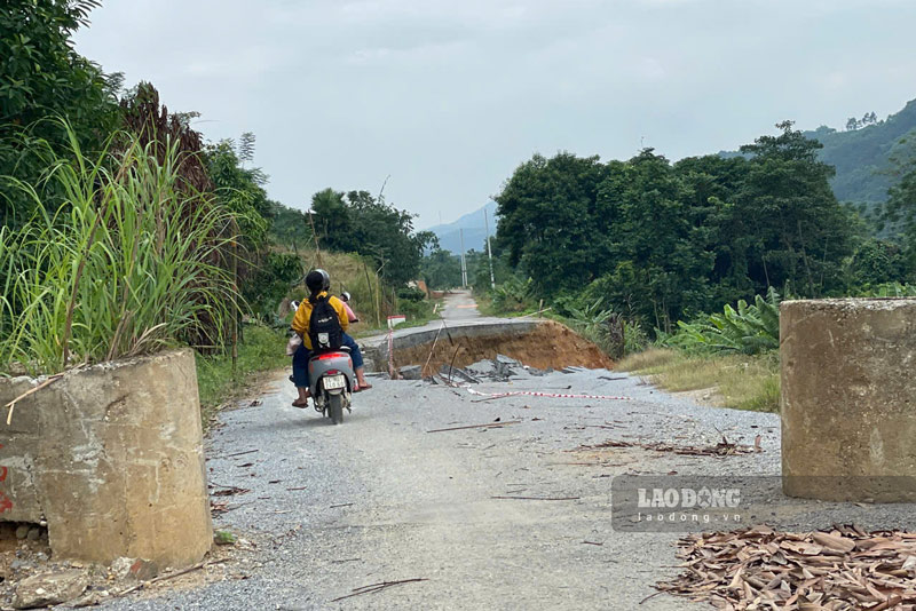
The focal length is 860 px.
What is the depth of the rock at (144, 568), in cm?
419.5
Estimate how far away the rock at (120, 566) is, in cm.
415.2
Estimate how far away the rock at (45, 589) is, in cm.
397.7
